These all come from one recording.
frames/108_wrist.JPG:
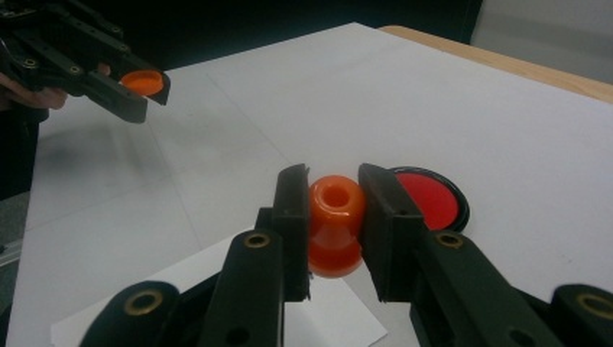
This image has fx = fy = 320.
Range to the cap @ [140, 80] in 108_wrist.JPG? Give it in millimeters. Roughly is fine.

about 224 mm

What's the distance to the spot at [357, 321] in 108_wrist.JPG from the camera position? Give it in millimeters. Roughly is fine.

about 163 mm

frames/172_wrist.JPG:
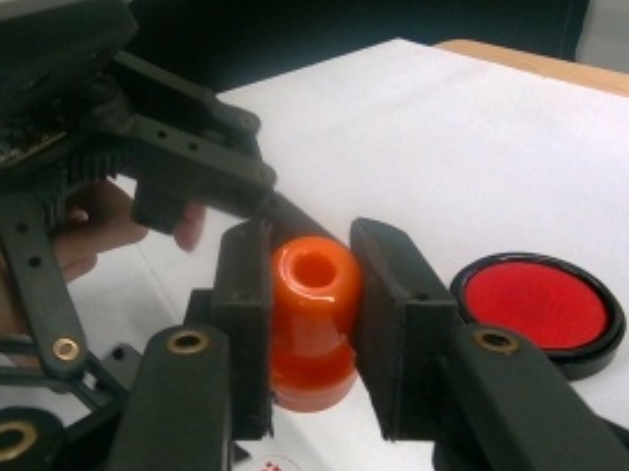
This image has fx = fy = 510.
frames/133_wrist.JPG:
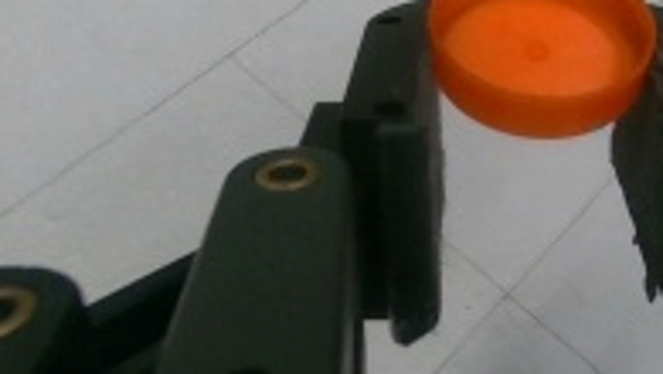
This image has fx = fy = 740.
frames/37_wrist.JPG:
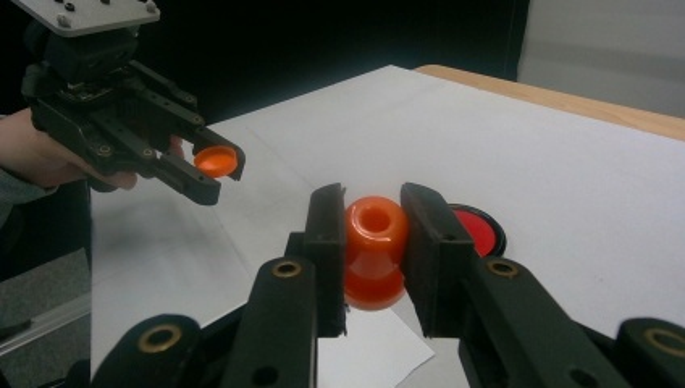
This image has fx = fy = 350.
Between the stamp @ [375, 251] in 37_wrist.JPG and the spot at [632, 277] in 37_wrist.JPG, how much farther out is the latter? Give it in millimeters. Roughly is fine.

about 128 mm

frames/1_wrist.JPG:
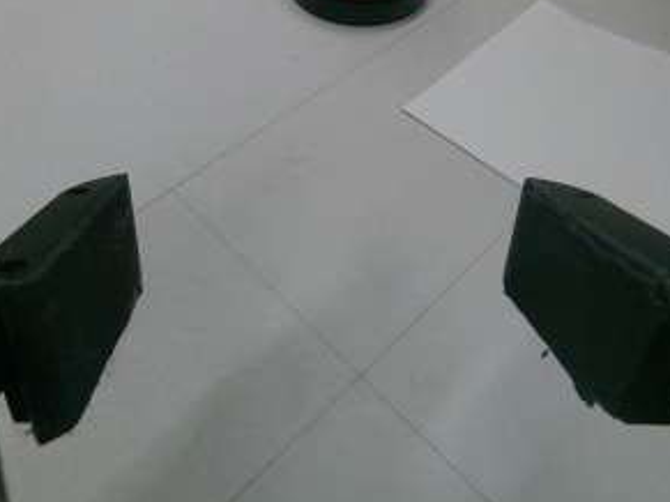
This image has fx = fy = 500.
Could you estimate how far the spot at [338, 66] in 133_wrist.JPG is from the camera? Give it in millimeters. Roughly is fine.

about 188 mm

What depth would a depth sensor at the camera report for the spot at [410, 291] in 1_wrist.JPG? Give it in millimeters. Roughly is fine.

about 161 mm

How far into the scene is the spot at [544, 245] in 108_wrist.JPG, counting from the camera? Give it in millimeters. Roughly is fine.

about 190 mm

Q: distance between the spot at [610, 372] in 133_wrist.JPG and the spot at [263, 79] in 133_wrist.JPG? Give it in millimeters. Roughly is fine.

about 106 mm

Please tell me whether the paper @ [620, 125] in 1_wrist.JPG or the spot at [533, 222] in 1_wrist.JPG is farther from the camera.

the paper @ [620, 125] in 1_wrist.JPG

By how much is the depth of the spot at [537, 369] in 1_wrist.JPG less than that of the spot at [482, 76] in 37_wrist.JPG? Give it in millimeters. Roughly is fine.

427 mm

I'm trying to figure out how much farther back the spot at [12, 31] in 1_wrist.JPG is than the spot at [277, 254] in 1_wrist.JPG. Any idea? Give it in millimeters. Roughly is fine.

about 49 mm

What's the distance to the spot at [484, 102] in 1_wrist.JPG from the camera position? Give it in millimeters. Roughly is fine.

about 209 mm

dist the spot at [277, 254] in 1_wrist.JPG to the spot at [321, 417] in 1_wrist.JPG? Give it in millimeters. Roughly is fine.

about 54 mm

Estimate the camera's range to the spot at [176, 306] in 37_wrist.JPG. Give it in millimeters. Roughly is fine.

about 245 mm

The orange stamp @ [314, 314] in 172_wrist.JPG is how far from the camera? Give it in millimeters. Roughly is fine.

about 90 mm

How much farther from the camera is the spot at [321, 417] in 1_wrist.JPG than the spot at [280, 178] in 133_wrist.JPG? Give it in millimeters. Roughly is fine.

58 mm

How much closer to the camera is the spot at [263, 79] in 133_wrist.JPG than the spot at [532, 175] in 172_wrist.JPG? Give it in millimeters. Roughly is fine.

154 mm

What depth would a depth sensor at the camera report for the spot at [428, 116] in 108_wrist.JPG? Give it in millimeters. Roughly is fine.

about 312 mm

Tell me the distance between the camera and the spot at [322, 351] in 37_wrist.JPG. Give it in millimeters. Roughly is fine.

about 203 mm

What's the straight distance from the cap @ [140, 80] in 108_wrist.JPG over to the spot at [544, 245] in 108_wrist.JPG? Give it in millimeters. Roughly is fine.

about 288 mm

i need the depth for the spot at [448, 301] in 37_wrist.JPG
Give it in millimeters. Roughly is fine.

about 73 mm

